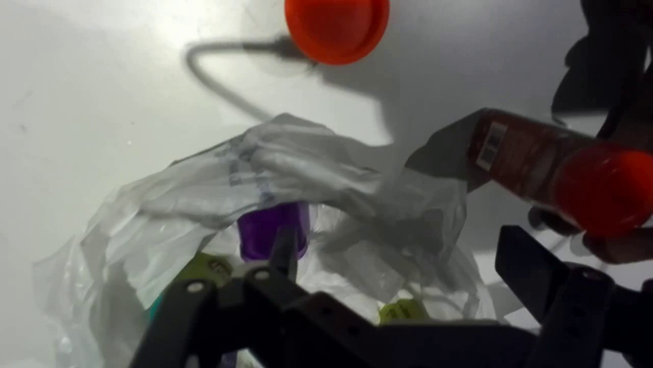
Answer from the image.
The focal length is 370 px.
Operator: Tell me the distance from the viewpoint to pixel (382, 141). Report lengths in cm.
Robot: Around 26.2 cm
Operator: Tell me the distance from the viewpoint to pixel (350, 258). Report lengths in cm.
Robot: Around 26.0 cm
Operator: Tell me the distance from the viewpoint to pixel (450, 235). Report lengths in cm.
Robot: Around 19.3 cm
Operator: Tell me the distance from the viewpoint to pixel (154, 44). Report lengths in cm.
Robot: Around 22.4 cm
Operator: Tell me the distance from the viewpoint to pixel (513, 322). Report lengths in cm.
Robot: Around 34.0 cm
